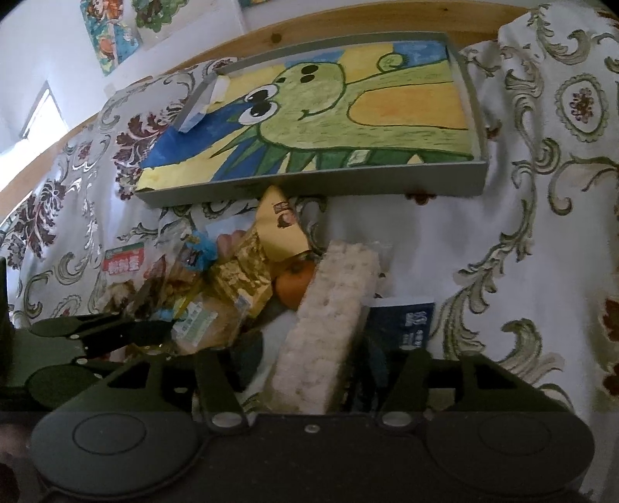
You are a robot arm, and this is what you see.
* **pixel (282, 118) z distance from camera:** 29.1 cm
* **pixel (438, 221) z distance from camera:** 19.1 cm
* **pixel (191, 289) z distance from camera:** 21.5 cm
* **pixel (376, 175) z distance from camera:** 19.1 cm
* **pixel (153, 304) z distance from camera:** 22.0 cm
